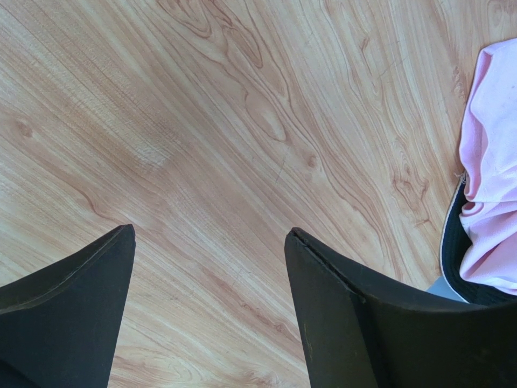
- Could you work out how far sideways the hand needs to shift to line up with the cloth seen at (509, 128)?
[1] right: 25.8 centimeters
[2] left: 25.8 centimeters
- 1
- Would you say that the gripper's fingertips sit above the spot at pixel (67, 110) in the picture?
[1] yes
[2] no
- 2
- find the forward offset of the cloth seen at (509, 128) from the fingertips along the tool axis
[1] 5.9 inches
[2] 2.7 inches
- 1
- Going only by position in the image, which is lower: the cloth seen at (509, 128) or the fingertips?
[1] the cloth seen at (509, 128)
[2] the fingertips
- 2
